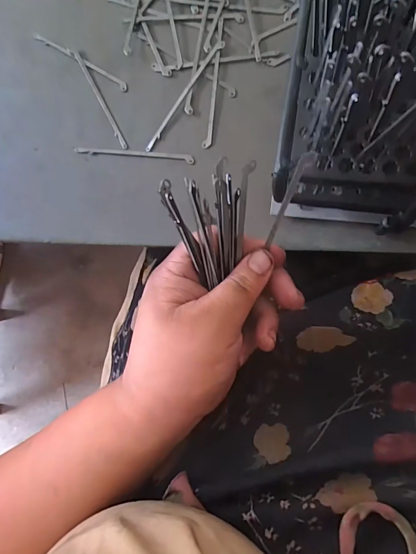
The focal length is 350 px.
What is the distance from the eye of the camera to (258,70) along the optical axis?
0.996 ft

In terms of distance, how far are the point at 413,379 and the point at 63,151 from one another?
1.107 feet

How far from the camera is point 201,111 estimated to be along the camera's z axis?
310mm

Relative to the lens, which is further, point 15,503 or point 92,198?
point 92,198

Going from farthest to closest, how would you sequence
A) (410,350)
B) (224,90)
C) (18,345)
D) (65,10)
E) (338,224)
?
(18,345) → (65,10) → (224,90) → (338,224) → (410,350)

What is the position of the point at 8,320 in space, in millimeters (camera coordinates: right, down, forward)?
(-486, 105, 863)

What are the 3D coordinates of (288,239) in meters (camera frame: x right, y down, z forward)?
(0.066, -0.030, 0.289)

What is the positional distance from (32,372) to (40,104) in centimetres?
73.5

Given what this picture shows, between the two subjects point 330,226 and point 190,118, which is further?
point 190,118

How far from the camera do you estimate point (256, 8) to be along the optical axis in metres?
0.303

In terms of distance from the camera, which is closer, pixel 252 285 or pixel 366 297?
pixel 252 285

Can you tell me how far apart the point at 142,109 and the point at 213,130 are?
0.069m

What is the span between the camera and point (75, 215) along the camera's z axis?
0.324 meters

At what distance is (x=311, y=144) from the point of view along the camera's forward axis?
0.205 m

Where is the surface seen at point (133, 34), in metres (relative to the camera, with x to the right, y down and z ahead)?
(-0.067, -0.220, 0.322)

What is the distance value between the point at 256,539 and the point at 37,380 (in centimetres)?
84.6

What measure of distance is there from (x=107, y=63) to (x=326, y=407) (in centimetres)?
34.0

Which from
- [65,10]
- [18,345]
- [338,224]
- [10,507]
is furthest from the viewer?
[18,345]

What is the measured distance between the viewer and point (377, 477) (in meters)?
0.187

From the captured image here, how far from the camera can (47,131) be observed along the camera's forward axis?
334 mm

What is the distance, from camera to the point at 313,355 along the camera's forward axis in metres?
0.251

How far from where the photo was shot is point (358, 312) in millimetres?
299

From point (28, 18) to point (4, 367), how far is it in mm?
770
